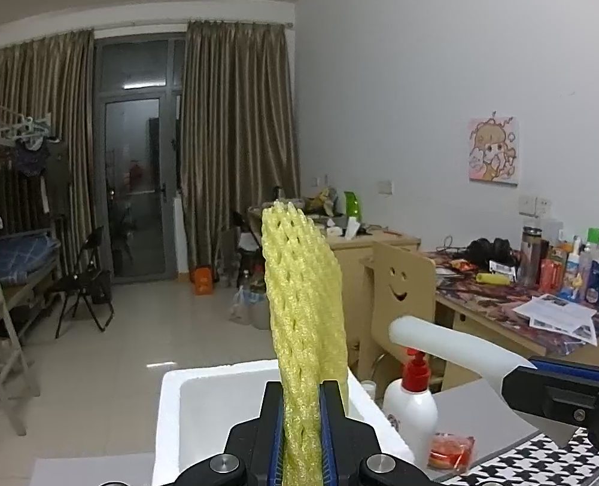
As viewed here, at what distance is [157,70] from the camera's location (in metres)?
3.385

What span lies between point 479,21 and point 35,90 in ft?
12.322

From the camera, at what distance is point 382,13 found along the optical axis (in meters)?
2.160

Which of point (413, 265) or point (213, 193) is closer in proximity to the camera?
point (413, 265)

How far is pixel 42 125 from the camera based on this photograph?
2694mm

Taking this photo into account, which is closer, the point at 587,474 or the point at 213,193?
the point at 587,474

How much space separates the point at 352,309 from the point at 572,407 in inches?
73.18

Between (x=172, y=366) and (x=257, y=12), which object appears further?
(x=257, y=12)

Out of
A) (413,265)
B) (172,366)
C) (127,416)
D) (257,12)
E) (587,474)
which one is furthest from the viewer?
(257,12)

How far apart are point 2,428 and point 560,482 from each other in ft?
7.041

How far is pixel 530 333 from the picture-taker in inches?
30.02

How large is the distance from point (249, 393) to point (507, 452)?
1.204 feet

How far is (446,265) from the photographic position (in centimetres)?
137.8

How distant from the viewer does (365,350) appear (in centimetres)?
157.4

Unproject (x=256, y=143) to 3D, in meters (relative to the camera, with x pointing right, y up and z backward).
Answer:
(-0.439, 1.035, -3.712)

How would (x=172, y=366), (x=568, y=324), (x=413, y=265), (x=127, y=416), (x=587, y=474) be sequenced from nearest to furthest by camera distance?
(x=587, y=474) < (x=568, y=324) < (x=413, y=265) < (x=127, y=416) < (x=172, y=366)

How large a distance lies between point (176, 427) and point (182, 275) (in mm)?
3686

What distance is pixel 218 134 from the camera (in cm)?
355.7

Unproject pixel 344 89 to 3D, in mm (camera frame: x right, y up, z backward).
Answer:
(357, 1238, -2770)

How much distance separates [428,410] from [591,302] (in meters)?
1.080

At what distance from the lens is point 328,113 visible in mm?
3095

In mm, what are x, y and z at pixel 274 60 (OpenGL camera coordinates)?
(-258, 1974, -3619)

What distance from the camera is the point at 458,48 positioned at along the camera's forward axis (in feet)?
5.215
